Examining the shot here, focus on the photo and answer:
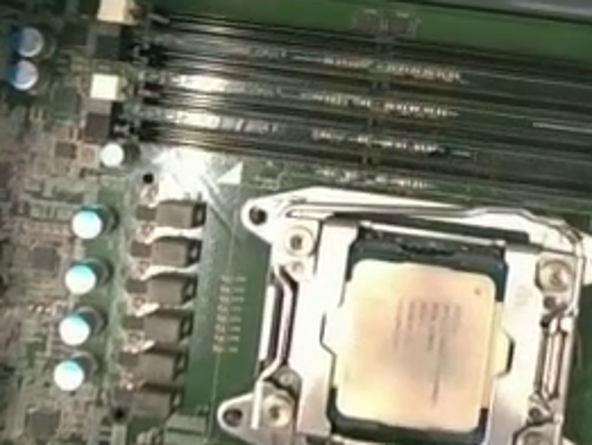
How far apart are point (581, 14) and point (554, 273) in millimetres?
68

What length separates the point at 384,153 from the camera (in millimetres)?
242

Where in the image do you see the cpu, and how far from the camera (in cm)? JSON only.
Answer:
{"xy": [416, 343], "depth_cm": 23.9}

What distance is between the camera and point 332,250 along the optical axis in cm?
24.1

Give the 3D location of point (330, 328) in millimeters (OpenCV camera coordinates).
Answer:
(10, 28, 244)

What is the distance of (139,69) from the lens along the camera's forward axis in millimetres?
241

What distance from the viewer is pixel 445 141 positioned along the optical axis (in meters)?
0.239

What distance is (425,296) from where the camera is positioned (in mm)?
238

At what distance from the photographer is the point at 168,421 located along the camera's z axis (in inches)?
10.20

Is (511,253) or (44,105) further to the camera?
(44,105)

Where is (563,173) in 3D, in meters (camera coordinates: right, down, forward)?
(0.072, -0.013, 0.236)

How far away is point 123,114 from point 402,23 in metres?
0.078

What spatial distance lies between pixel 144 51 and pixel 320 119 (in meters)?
0.050

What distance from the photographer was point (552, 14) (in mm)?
226

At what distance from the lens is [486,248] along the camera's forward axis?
9.33 inches
